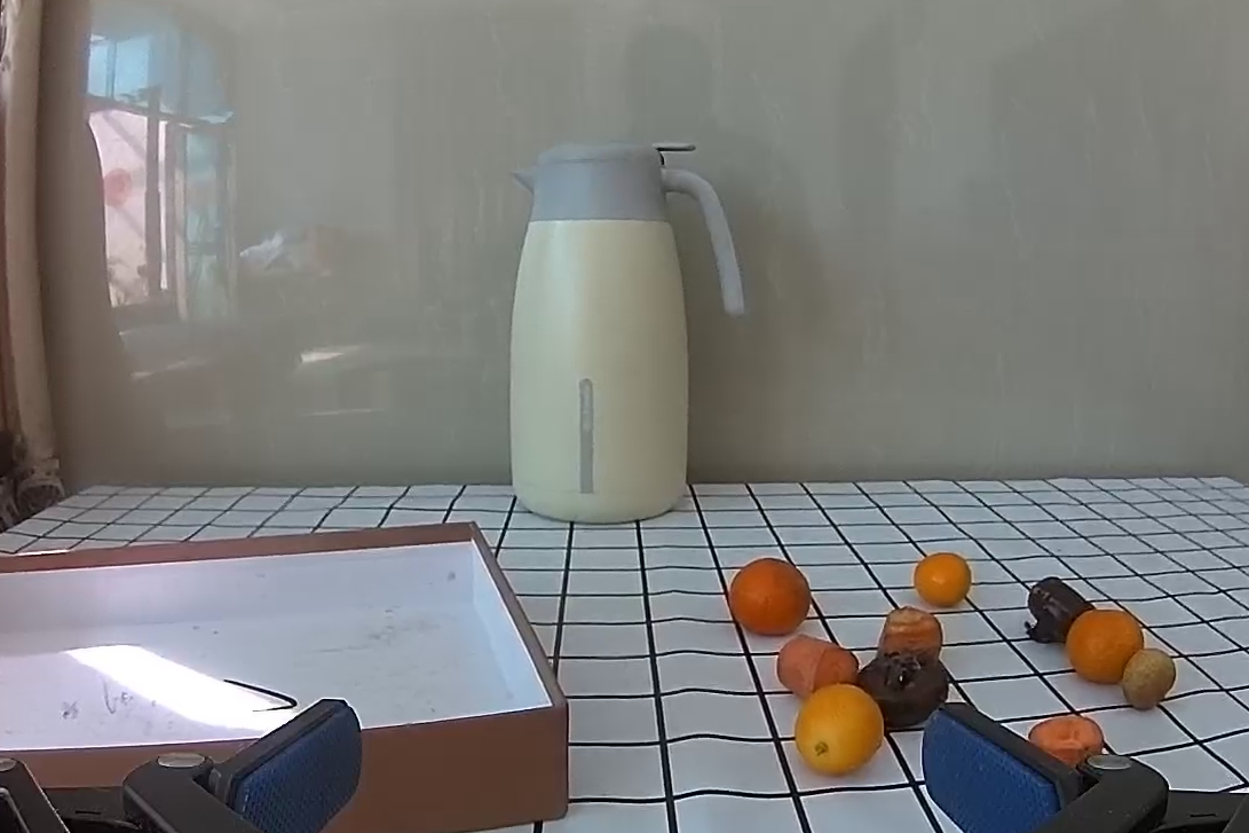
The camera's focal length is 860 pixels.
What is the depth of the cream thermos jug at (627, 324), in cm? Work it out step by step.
Actual size ≈ 26.3 cm
Endpoints: (622, 520), (632, 144)
Apparent size = √((632 − 622)² + (520 − 144)²) = 376 px
Distance from the camera = focal length × actual size ÷ apparent size = 860 × 26.3 ÷ 376 = 60.2 cm
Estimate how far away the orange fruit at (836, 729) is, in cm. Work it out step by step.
Actual size ≈ 3.4 cm
Endpoints: (797, 749), (879, 708)
Apparent size = √((879 − 797)² + (749 − 708)²) = 92 px
Distance from the camera = focal length × actual size ÷ apparent size = 860 × 3.4 ÷ 92 = 31.8 cm
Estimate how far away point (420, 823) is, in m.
0.266
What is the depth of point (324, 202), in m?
0.667
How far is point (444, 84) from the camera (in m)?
0.645
